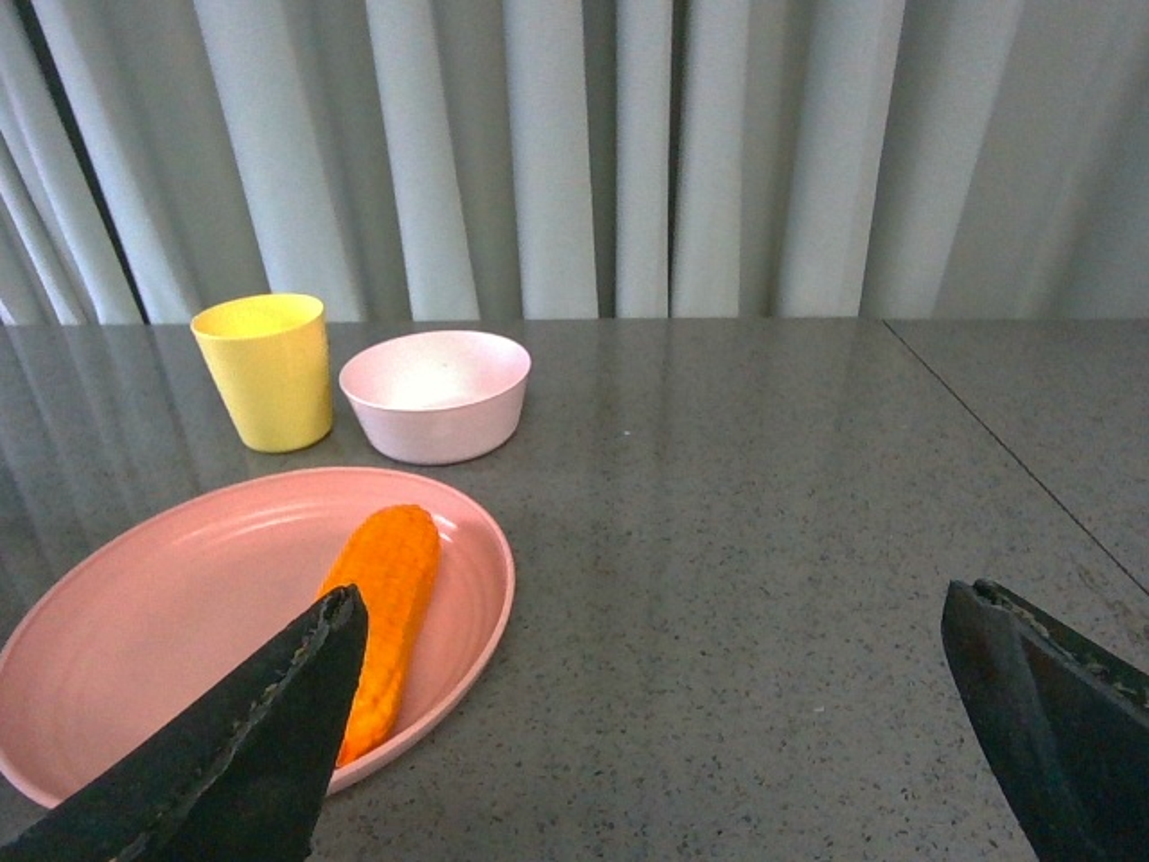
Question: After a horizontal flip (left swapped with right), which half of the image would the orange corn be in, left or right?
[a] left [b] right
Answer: b

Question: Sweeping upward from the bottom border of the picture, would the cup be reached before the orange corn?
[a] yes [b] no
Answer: b

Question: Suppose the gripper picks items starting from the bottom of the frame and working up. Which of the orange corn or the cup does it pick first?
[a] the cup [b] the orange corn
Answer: b

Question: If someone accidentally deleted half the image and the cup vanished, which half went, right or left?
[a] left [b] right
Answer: a

